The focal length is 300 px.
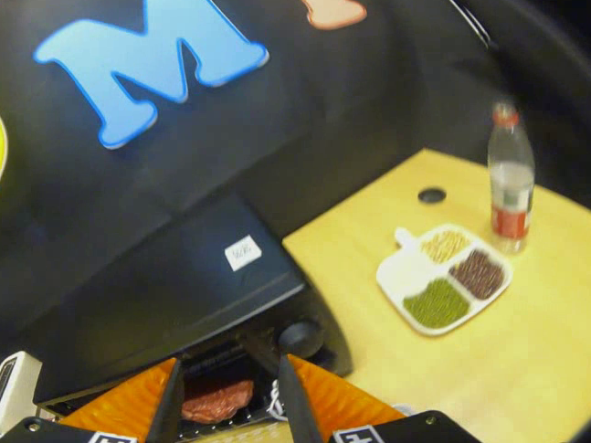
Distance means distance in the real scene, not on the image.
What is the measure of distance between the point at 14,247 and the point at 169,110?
0.40m

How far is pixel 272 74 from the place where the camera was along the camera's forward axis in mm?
436

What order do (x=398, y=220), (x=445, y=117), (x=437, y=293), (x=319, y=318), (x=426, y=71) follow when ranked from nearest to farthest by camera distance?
(x=319, y=318)
(x=437, y=293)
(x=398, y=220)
(x=426, y=71)
(x=445, y=117)

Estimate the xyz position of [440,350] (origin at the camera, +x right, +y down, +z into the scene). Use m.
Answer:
(0.179, 0.158, 0.279)

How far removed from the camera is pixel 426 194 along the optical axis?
51.2 centimetres

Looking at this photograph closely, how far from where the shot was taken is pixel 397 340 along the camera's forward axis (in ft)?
1.04

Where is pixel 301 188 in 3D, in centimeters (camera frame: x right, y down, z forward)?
(1.3, -6.8, 53.5)

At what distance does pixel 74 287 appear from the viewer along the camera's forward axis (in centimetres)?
41.8

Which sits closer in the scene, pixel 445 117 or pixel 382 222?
pixel 382 222

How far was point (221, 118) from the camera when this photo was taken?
0.43 m

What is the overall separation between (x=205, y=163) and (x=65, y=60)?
0.32 m

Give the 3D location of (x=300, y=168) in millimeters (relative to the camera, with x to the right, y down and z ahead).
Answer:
(12, -106, 518)

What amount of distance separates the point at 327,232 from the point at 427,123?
0.39m

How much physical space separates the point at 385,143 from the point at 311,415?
0.59 meters

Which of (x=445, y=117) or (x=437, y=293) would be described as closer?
(x=437, y=293)

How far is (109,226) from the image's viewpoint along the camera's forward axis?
0.41 meters

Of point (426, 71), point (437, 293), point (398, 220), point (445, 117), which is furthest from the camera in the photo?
point (445, 117)

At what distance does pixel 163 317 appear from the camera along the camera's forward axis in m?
0.22

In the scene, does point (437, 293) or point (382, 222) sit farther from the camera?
point (382, 222)

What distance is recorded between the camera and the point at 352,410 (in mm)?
83

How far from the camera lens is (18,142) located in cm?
29.8

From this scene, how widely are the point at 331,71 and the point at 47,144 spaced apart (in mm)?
506

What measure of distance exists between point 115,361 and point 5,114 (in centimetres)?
47.5
